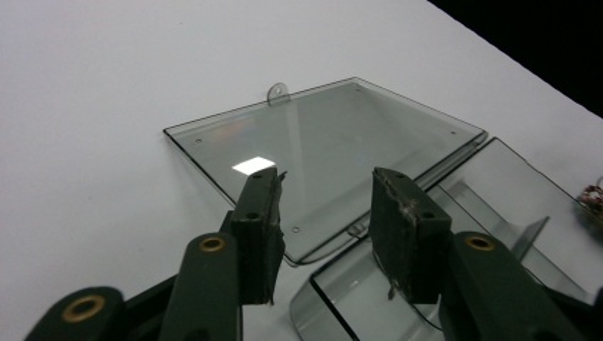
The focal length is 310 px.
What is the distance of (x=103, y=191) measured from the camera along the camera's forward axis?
15.9 centimetres

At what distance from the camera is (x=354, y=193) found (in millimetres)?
196

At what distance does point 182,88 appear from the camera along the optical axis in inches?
8.85

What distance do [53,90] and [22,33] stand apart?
0.205 ft

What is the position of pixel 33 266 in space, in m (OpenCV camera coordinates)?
(-0.113, 0.040, 0.129)

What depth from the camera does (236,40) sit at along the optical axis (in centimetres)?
28.7

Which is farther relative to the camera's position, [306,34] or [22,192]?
[306,34]

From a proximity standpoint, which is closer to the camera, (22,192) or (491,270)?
(491,270)

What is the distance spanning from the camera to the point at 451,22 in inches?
20.91

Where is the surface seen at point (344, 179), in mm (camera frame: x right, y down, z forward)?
(29, 6, 205)

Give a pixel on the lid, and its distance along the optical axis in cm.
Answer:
[334, 135], 23.7 cm

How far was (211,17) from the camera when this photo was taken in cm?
30.0

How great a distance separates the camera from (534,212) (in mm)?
214

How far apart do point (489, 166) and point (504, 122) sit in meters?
0.16

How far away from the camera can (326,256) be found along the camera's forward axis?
12.5 centimetres

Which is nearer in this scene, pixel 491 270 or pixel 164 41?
pixel 491 270

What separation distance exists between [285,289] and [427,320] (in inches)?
3.08

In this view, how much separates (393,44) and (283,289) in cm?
34.7
